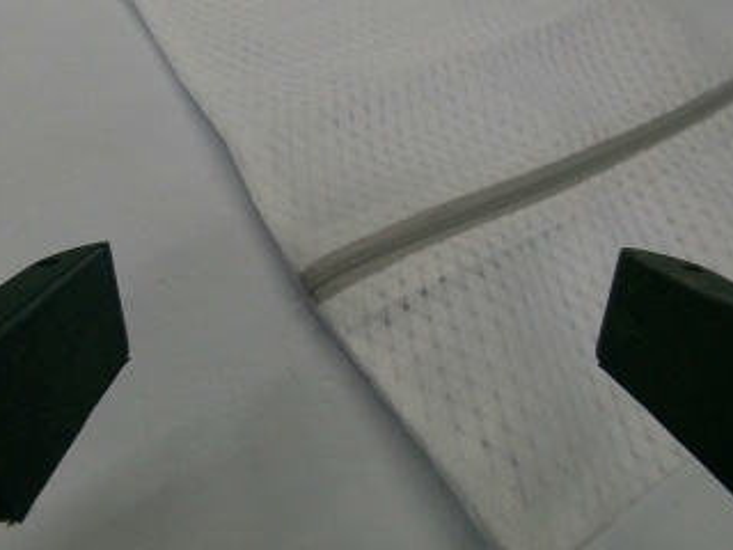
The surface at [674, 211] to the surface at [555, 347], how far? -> Around 0.078 metres, point to point.
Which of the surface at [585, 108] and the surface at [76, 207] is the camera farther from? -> The surface at [585, 108], I'd say.
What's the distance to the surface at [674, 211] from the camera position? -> I'd estimate 0.195 metres.
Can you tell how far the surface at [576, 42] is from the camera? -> 0.231 metres from the camera.
